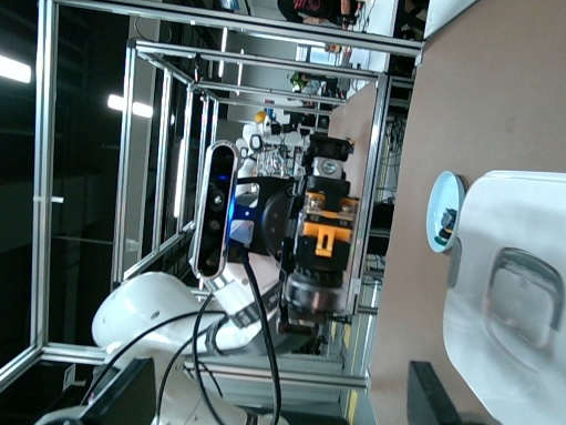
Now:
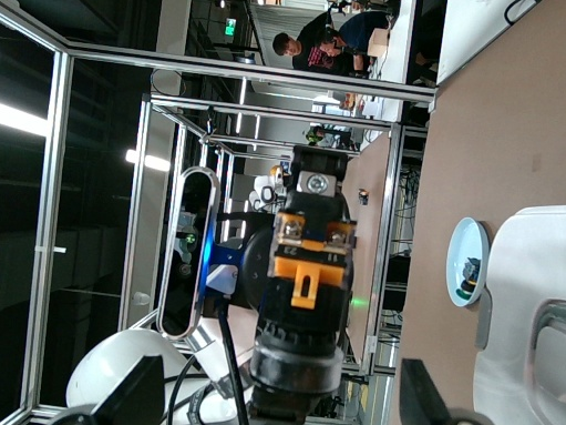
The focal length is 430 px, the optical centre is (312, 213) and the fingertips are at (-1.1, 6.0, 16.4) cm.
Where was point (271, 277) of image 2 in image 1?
[301, 236]
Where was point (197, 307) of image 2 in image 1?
[224, 255]
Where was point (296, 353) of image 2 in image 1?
[317, 285]
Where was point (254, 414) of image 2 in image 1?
[282, 329]
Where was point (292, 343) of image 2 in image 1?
[315, 279]
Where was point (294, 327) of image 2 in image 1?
[317, 268]
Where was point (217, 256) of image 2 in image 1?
[236, 213]
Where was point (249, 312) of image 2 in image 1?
[265, 258]
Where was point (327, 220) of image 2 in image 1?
[339, 197]
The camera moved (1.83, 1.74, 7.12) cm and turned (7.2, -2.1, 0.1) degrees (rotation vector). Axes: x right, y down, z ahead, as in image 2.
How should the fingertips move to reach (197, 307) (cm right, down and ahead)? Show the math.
In image 1: (224, 255)
Lens distortion: small
With the camera's turn undone = (224, 255) rotated by (-7.2, 2.1, -0.1) degrees = (239, 310)
Disparity in x = 239 − 197 = 42 px
Pixels from centre = 239 − 312 = -73 px
Depth = (focal length × move right − pixels from centre × move ahead) / disparity = (430 × 1.83 − (-73) × 7.12) / 42 = (786.9 − (-519.76)) / 42 = 1306.66 / 42 = 31.1 cm
Right of the camera = (x − centre x) × depth / focal length = (197 − 312) × 31.1 / 430 = -8.3 cm
Down from the camera = (y − centre y) × depth / focal length = (307 − 213) × 31.1 / 430 = 6.8 cm
Offset = (right, down, depth) − fingertips = (-8.3, 6.8, 31.1) − (-1.1, 6.0, 16.4) = (-7.2, 0.8, 14.7) cm
Is that point where the fingertips would close? no
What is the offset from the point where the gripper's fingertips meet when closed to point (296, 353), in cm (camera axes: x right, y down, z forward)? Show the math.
In image 1: (317, 285)
Lens distortion: small
With the camera's turn undone = (317, 285) rotated by (-7.2, 2.1, -0.1) degrees = (333, 342)
Disparity in x = 333 − 296 = 37 px
Pixels from centre = 333 − 312 = 21 px
Depth = (focal length × move right − pixels from centre × move ahead) / disparity = (430 × 1.83 − 21 × 7.12) / 37 = (786.9 − 149.52) / 37 = 637.38 / 37 = 17.2 cm
Right of the camera = (x − centre x) × depth / focal length = (296 − 312) × 17.2 / 430 = -0.6 cm
Down from the camera = (y − centre y) × depth / focal length = (353 − 213) × 17.2 / 430 = 5.6 cm
Offset = (right, down, depth) − fingertips = (-0.6, 5.6, 17.2) − (-1.1, 6.0, 16.4) = (0.5, -0.4, 0.8) cm
Is that point where the fingertips would close? maybe
